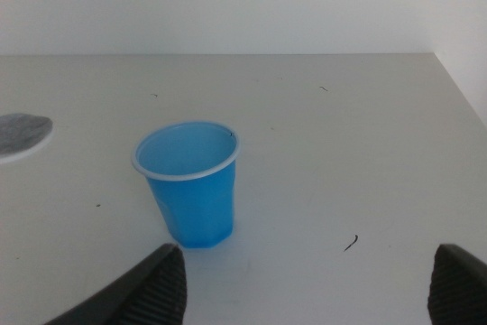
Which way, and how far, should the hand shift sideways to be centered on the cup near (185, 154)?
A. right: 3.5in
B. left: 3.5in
B.
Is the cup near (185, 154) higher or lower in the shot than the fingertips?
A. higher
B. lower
A.
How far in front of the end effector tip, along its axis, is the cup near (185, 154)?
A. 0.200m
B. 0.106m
A.
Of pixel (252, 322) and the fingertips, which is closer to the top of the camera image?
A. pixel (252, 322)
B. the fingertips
B.
